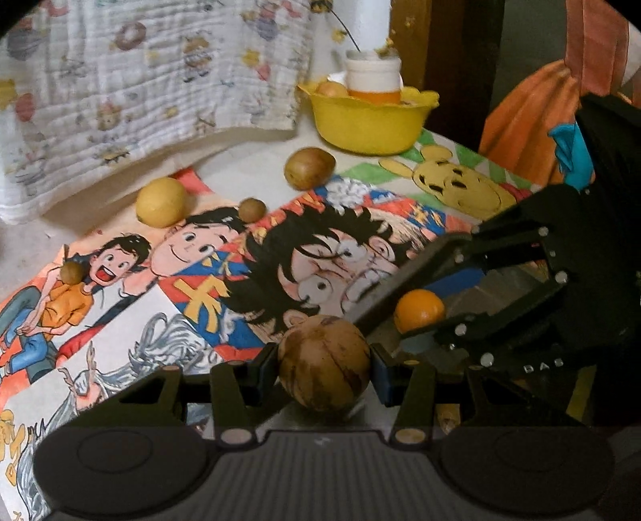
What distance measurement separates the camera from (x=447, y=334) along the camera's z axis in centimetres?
15.6

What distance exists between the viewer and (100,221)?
28.2 centimetres

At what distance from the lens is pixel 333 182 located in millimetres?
369

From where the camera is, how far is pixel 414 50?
1.322ft

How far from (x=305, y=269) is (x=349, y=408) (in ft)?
0.420

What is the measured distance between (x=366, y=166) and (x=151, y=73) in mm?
311

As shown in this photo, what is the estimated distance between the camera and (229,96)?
314 millimetres

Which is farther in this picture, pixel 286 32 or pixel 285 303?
pixel 286 32

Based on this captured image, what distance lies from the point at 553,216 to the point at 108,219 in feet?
1.427

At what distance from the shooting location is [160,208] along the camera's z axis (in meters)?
0.277

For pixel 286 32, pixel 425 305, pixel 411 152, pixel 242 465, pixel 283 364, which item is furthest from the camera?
pixel 411 152

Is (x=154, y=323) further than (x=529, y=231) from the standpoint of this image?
Yes

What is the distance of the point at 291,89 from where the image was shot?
0.380 meters

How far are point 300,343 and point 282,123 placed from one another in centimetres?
38.9

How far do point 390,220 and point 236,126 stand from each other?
0.239 meters

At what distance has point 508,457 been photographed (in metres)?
0.044

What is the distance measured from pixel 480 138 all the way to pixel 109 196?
2.541ft

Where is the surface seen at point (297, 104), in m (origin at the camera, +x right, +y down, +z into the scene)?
(-0.041, -0.272, 0.411)

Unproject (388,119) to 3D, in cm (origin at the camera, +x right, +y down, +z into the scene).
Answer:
(8.7, -21.4, 35.4)

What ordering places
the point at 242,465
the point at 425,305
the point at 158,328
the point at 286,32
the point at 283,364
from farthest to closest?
the point at 286,32, the point at 158,328, the point at 425,305, the point at 283,364, the point at 242,465

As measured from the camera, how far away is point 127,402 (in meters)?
0.067

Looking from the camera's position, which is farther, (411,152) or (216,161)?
(411,152)

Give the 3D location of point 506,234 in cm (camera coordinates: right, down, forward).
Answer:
(12.4, -2.9, 17.1)
